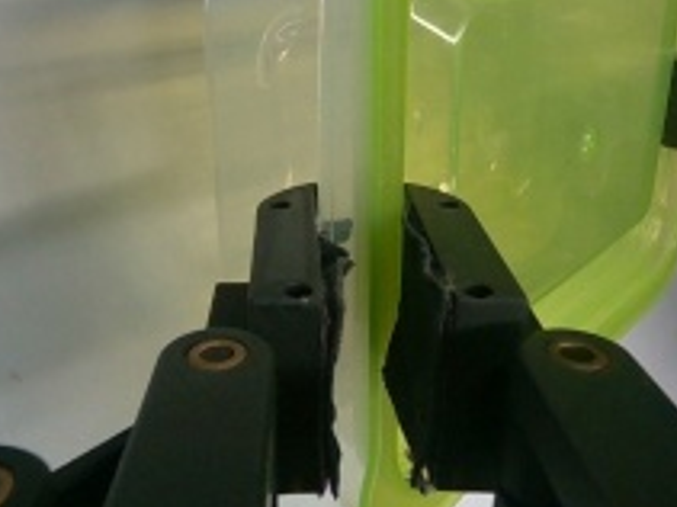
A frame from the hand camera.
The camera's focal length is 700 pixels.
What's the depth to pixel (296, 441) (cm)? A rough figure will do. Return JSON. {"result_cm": 8}
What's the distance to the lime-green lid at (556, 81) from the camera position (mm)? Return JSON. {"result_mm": 174}
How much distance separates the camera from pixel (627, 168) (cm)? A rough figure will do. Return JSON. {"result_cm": 20}
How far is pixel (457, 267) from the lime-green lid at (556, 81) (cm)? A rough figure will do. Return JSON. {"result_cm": 11}
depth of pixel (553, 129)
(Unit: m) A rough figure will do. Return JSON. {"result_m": 0.18}
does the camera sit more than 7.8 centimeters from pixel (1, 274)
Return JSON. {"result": true}
